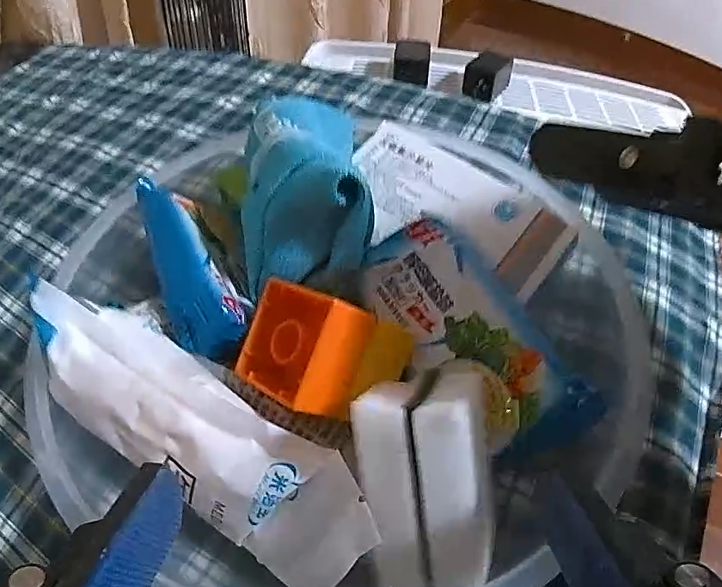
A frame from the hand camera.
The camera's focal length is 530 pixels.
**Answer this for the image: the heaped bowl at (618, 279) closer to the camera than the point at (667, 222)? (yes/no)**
yes

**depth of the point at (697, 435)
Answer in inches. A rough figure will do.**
7

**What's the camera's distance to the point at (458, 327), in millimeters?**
164

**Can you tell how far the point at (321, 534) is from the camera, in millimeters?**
131

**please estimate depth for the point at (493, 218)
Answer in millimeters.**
206

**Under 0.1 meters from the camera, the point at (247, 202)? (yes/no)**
no

